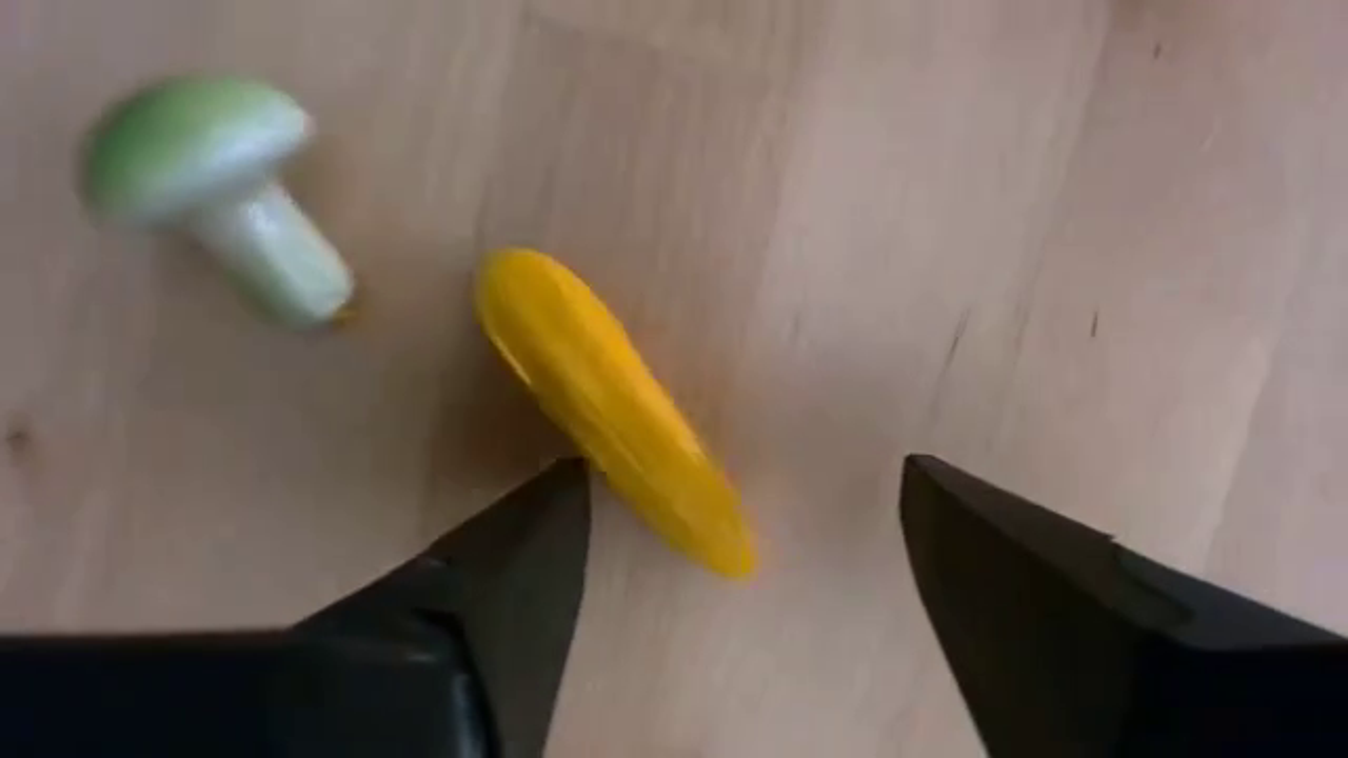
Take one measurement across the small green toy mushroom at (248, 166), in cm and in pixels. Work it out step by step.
Actual size ≈ 2.4 cm
Endpoints: (204, 243), (289, 97)
Size in the image = sqrt((289 - 204)^2 + (243 - 97)^2) = 169 px
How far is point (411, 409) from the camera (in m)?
0.113
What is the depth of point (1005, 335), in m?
0.119
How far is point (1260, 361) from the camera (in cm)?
12.2
